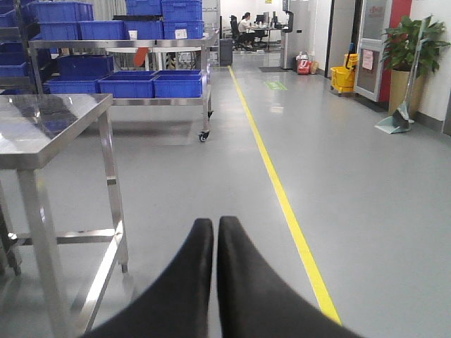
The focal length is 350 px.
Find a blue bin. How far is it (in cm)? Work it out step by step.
Location: (170, 86)
Edge pixels: (154, 86), (201, 86)
Apparent size = 201 - 154 = 47 px
Real size ≈ 40.6 cm
Distance from the camera = focal length × real size / apparent size = 350 × 40.6 / 47 = 302.3 cm
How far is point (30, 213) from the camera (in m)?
0.759
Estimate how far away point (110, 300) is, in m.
1.356
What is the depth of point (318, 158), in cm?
269.4
